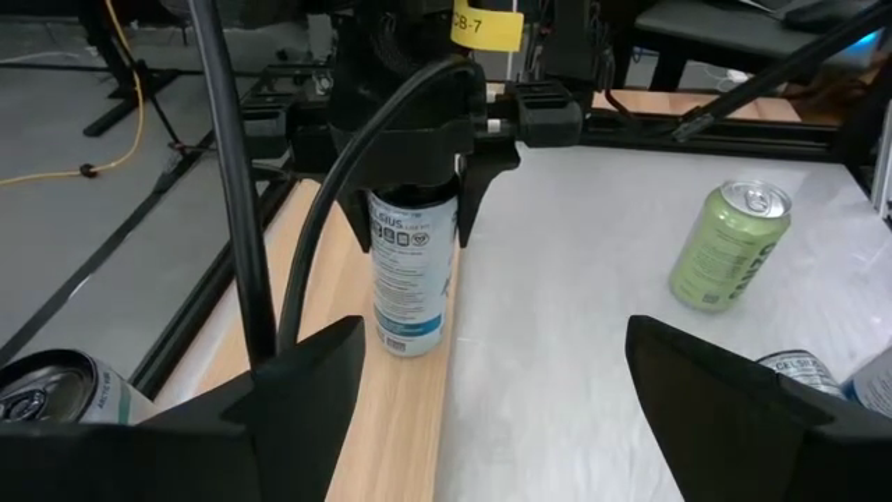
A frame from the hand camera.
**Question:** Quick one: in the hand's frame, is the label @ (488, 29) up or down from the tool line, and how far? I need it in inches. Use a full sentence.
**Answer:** The TCP, moving up or down in the gripper's own frame to center on the label @ (488, 29), needs to go 3.1in up.

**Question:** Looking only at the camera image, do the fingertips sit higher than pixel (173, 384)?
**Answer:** Yes.

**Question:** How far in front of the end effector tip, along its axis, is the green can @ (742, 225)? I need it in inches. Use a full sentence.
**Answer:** Measured along the approach axis, the fingertips are short of the green can @ (742, 225) by 10.0in.

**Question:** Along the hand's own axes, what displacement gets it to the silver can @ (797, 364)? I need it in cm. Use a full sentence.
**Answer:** Measured from the fingertips in the gripper's frame, the silver can @ (797, 364) lies 25.3cm right, 13.8cm down and 19.5cm forward.

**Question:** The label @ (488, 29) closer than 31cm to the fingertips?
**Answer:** Yes.

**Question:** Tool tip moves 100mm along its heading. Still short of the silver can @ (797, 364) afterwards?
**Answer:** Yes.

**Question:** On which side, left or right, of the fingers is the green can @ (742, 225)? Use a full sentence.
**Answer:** The green can @ (742, 225) is positioned to the gripper's right.

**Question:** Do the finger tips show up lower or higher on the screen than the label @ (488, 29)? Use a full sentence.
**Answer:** In the picture, the finger tips appear lower than the label @ (488, 29).

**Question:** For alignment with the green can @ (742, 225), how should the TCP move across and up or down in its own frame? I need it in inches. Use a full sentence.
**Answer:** The alignment correction needed for the green can @ (742, 225) in the end effector's frame is 8.9in right and 1.8in down.

